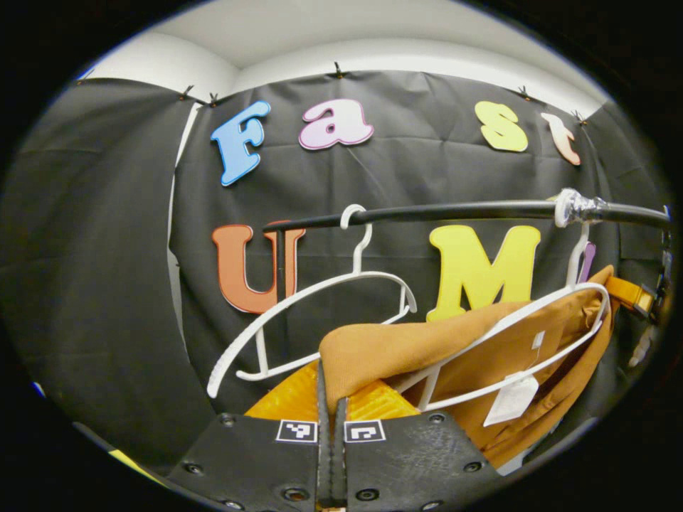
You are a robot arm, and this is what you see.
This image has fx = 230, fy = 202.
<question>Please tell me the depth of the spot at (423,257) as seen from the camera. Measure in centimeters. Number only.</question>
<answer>53.4</answer>
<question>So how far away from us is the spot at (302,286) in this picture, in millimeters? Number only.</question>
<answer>592</answer>
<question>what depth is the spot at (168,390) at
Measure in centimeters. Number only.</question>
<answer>45.9</answer>
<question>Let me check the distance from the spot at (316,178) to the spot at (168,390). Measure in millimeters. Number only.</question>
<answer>912</answer>
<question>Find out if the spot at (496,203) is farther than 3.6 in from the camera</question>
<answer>yes</answer>
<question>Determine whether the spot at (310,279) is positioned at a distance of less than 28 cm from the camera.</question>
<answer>no</answer>
